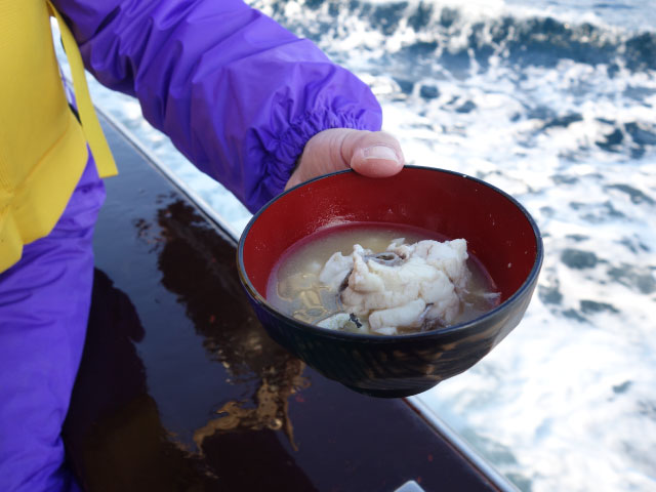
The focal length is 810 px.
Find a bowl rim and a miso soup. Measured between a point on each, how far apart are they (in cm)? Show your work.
Bowl rim: pixel (400, 336), depth ≈ 26.7 cm
Miso soup: pixel (326, 298), depth ≈ 33.5 cm
Difference in the image plane ≈ 2.6 cm
Depth difference = 33.5 - 26.7 = 6.8 cm
Total distance = √(difference in the image plane² + depth difference²) = √(2.6² + 6.8²) = 7.3 cm
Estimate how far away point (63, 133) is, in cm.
48.5
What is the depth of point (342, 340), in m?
0.273
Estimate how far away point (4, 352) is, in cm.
44.4
